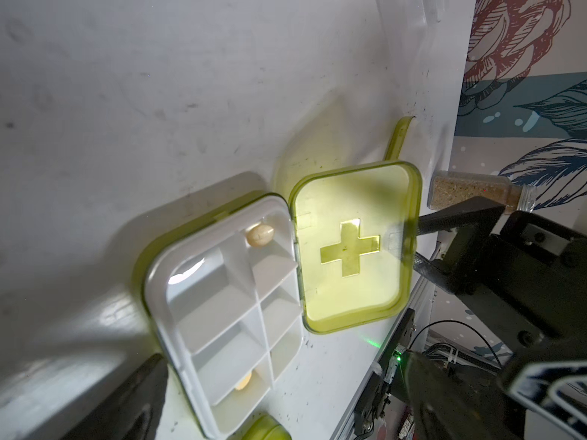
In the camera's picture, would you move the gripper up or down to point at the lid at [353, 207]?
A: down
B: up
B: up
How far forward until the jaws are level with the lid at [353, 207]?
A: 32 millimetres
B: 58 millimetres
B: 58 millimetres
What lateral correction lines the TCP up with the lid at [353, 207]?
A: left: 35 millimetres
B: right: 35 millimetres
B: right: 35 millimetres
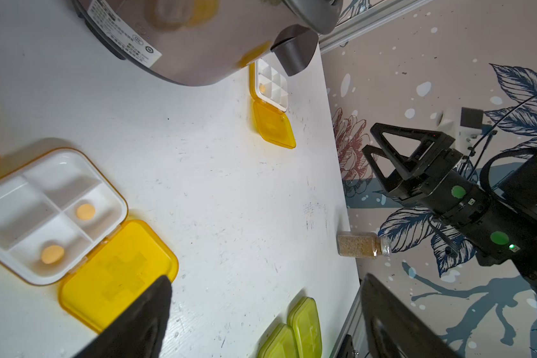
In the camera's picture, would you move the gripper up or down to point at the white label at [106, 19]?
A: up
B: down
A: up
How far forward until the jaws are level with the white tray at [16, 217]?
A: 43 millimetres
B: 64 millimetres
A: 43 millimetres
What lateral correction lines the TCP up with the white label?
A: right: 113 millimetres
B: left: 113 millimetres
B: left: 113 millimetres
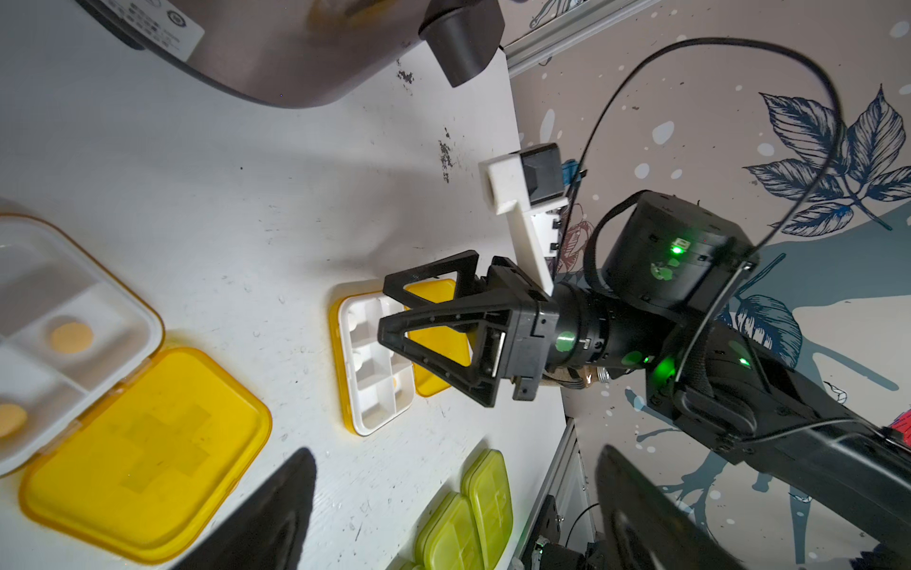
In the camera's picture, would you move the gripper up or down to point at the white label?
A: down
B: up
B: up
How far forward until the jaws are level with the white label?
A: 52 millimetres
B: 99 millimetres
B: 99 millimetres
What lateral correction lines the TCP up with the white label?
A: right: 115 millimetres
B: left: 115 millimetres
B: left: 115 millimetres
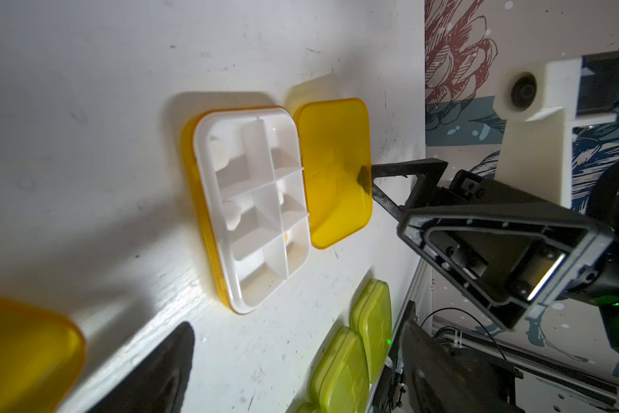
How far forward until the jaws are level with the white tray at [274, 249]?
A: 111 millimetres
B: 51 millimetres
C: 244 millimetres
B: 51 millimetres
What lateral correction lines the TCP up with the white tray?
Left: 12 millimetres.
